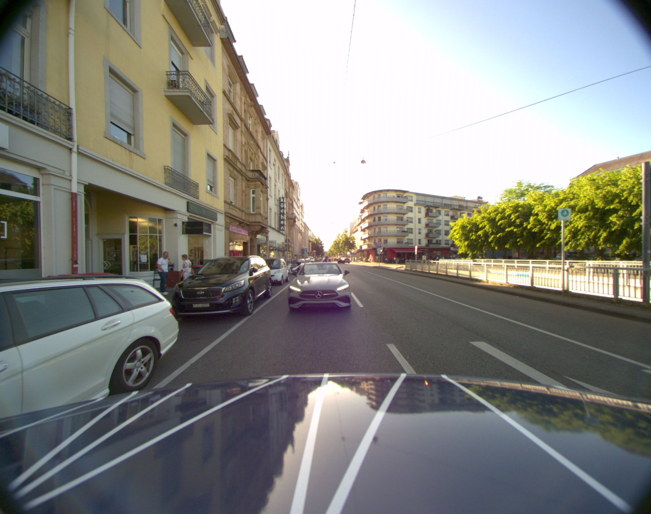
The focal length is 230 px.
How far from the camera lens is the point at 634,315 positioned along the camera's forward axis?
237 inches

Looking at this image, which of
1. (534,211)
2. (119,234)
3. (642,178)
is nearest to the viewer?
(642,178)

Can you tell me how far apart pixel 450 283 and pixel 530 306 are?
19.9ft

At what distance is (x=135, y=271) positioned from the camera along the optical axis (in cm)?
1147

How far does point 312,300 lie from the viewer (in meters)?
6.07

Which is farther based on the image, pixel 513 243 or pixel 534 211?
pixel 513 243

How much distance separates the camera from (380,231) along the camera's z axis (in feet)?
191

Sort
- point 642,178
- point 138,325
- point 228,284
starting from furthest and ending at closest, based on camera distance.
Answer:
point 642,178 → point 228,284 → point 138,325

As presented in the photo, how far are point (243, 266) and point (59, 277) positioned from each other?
14.6ft

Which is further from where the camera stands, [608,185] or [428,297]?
[608,185]

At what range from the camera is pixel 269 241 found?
2700cm

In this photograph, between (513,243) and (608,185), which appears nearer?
(608,185)

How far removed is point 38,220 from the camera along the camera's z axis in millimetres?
5556

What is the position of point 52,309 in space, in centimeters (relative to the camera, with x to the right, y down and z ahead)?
(-268, 49, 224)

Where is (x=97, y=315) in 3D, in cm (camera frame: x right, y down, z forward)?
(-252, 61, 252)

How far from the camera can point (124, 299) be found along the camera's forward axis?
2943mm

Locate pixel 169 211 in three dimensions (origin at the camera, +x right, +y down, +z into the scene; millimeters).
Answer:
(-6837, -2079, 9964)

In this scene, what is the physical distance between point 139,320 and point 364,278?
1473cm

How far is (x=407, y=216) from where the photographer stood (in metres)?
58.7

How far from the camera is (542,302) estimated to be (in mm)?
8068

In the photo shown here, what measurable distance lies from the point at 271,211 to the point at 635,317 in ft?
92.9

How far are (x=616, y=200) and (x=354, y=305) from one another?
68.2 ft

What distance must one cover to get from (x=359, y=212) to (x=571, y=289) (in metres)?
61.5
